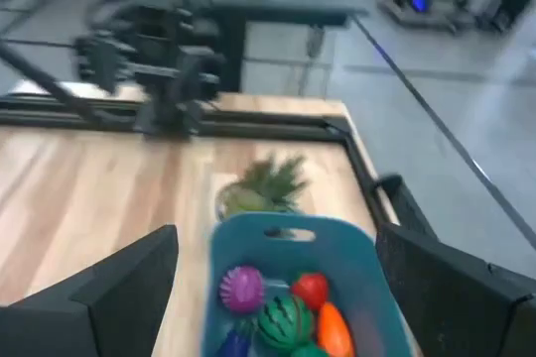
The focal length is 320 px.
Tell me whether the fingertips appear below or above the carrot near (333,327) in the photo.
above
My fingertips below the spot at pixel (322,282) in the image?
nope
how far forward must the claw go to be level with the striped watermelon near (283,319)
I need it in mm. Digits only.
176
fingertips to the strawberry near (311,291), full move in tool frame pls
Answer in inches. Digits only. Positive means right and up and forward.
2.6, -8.0, 8.7
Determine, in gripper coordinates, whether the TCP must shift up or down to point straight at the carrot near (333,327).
down
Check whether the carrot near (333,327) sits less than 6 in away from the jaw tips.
nope
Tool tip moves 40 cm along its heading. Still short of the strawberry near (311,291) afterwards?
nope
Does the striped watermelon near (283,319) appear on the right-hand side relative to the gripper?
yep
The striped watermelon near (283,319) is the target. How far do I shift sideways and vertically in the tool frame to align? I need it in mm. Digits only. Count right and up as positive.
27, -205
